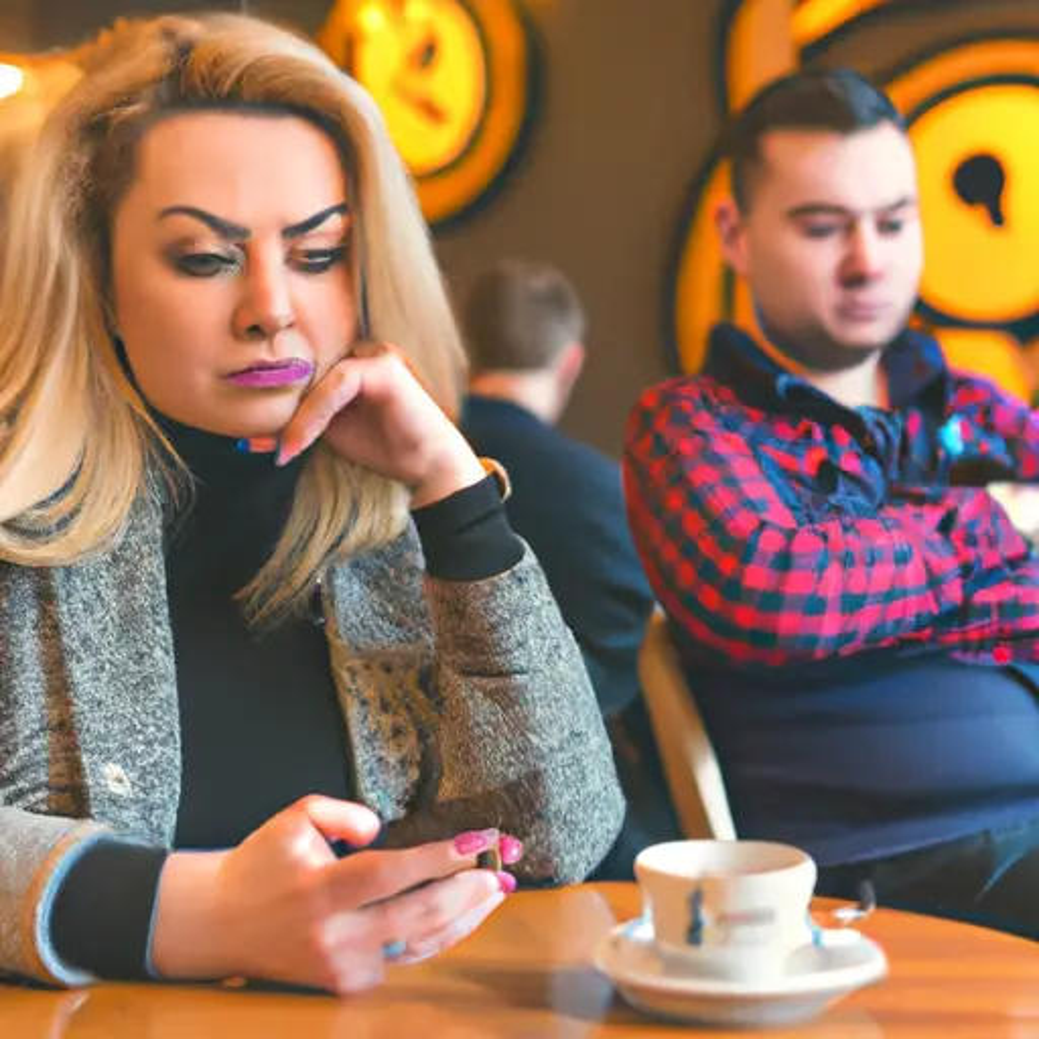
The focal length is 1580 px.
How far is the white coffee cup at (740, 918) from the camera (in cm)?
70.1
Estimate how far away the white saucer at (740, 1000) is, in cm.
70.5
